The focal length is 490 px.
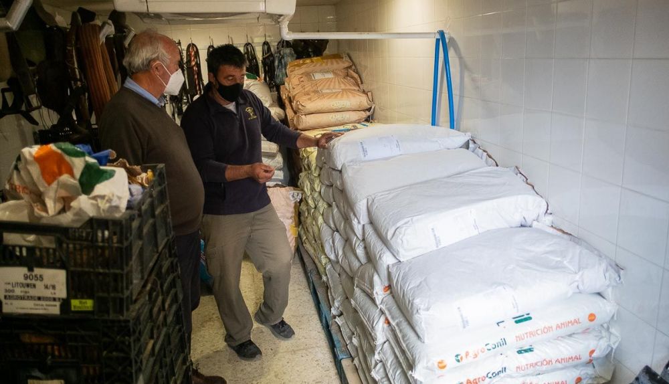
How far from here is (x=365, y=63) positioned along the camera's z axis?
4.51m

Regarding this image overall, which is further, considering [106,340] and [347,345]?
[347,345]

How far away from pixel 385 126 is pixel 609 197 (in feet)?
4.63

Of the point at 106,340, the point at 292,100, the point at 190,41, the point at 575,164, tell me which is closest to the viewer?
the point at 106,340

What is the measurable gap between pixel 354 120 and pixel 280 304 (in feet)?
6.56

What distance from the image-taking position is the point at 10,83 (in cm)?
285

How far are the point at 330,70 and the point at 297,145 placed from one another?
182cm

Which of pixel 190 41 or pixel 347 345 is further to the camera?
pixel 190 41

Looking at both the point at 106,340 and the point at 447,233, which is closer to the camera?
the point at 106,340

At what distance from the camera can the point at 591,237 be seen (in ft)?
6.20

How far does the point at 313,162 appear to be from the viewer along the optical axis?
11.5 ft

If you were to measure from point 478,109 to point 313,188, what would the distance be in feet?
4.57

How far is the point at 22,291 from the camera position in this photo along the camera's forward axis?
1.14 metres

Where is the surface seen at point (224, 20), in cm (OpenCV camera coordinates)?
(-61, -96, 271)

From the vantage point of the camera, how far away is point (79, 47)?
10.2ft

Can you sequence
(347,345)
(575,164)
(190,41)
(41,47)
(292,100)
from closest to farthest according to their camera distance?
(575,164) < (347,345) < (41,47) < (292,100) < (190,41)

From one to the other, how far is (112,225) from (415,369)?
1.12 metres

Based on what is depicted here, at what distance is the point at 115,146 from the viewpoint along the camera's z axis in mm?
2023

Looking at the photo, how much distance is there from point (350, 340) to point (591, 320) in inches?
46.2

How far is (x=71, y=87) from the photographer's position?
10.2 ft

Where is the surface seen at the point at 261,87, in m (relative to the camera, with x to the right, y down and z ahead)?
(-0.70, -1.01, 4.71)

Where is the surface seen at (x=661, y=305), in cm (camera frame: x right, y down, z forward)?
(108, 38, 162)

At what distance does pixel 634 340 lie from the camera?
5.75 ft
